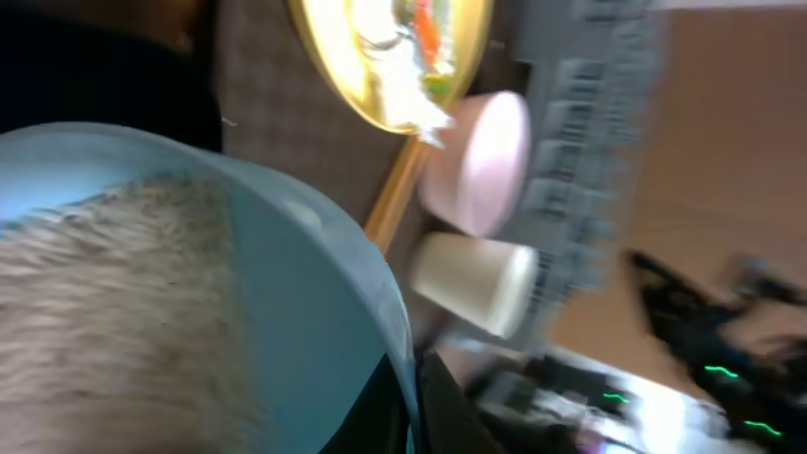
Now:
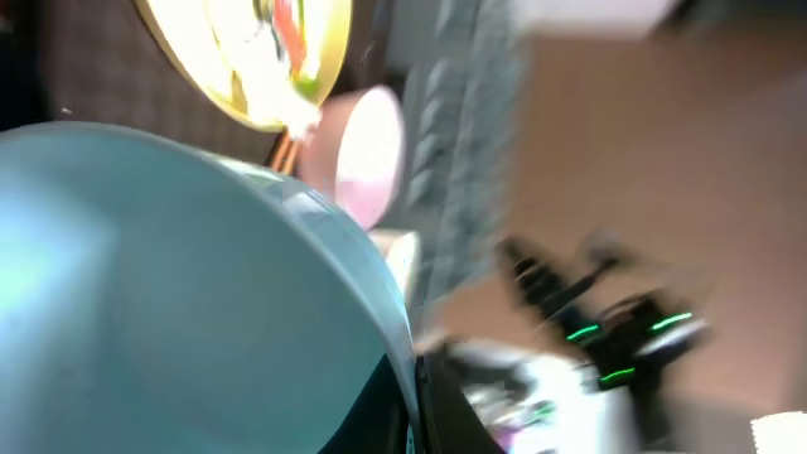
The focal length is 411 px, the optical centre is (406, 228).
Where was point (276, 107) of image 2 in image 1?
[409, 112]
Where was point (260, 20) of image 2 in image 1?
[398, 25]
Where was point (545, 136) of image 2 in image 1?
[673, 138]
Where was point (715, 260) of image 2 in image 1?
out of view
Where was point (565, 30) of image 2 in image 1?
[710, 16]
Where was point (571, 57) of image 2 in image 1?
[715, 47]
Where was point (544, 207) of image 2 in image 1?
[664, 217]
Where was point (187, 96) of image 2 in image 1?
[326, 102]
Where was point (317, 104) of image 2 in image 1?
[445, 108]
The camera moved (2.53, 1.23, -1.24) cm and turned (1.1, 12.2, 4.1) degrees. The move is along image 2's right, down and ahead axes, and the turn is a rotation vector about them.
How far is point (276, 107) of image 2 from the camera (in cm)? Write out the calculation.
Match in image 1: (409, 112)
Lens distortion: small
Without the rotation = (409, 112) rotated by (-1.1, -12.2, -4.1) degrees = (312, 121)
Parallax in x = 312 - 276 = 36 px
Pixels from centre = 312 - 406 = -94 px
Depth = (focal length * move right - pixels from centre * move ahead) / parallax = (411 * 2.53 - (-94) * (-1.24)) / 36 = (1039.83 - 116.56) / 36 = 923.27 / 36 = 25.6 cm
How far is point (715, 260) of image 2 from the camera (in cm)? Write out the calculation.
Match in image 1: out of view, so can't triangulate
Depth by eye: about 93.0 cm
